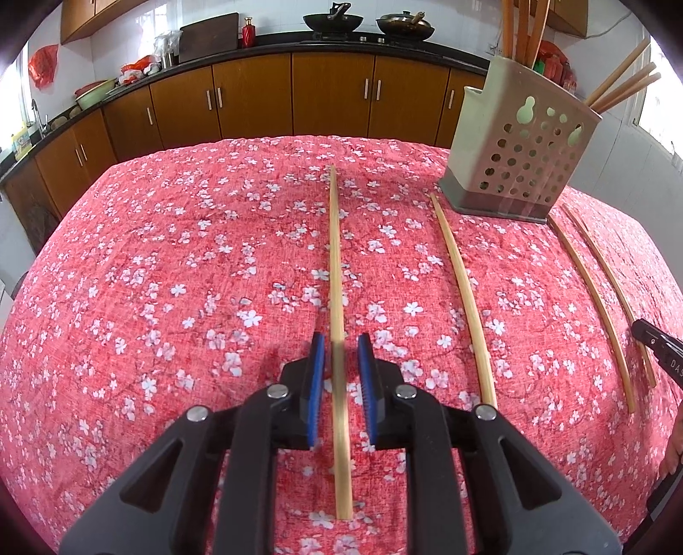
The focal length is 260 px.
point [410, 387] distance to camera:
7.9 centimetres
viewer distance to point [188, 296]:
14.0 centimetres
point [424, 249] depth estimate:
17.5 centimetres
foreground pick, point [384, 142] vs point [280, 498]:
Point [280, 498]
camera-nearest of point [361, 110] and point [218, 409]:
Point [218, 409]
point [188, 296]–point [280, 498] distance:
12.2 centimetres
3D distance between point [218, 409] and point [424, 249]:
15.8 centimetres
